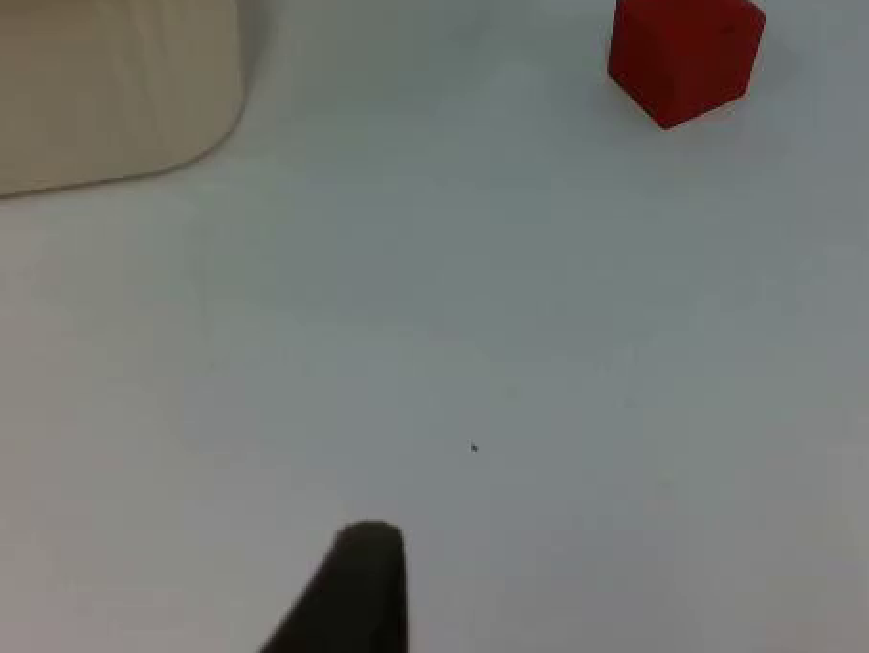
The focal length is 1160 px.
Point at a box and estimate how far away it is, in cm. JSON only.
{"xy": [41, 64], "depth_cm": 47.1}
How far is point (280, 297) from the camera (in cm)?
50.0
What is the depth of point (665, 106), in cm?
56.2
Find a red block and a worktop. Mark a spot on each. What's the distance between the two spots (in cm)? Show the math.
Red block: pixel (688, 43), depth: about 53.5 cm
Worktop: pixel (613, 372), depth: about 47.4 cm
Gap across the image: about 15.2 cm
Depth gap = 53.5 - 47.4 = 6.1 cm
Total distance = sqrt(gap across the image^2 + depth gap^2) = sqrt(15.2^2 + 6.1^2) = 16.4 cm
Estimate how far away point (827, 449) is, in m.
0.450
